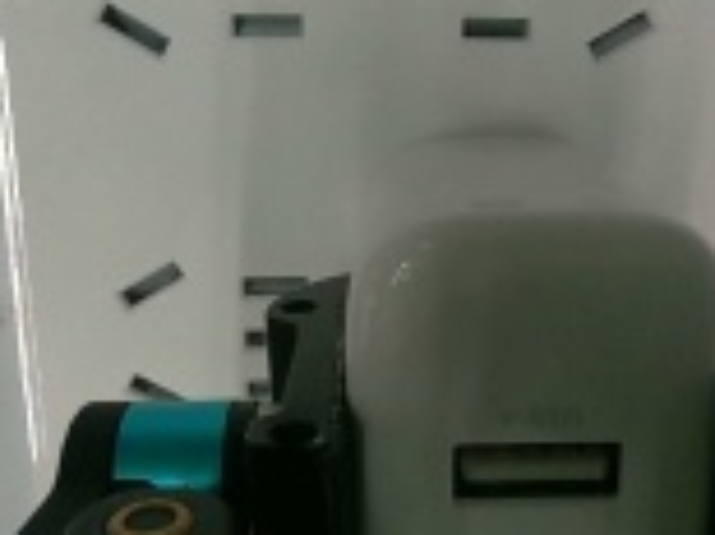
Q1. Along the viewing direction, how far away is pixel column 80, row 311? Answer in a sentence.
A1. As far as I can tell, pixel column 80, row 311 is 4.8 in from the camera.

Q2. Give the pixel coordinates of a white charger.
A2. column 532, row 505

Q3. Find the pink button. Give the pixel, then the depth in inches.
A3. I'd need a view that shows the pink button, and this one doesn't.

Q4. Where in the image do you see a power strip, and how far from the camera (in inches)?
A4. column 375, row 66, 4.6 in

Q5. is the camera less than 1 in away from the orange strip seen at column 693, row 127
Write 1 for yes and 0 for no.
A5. I can't tell, because I don't see any orange strip.

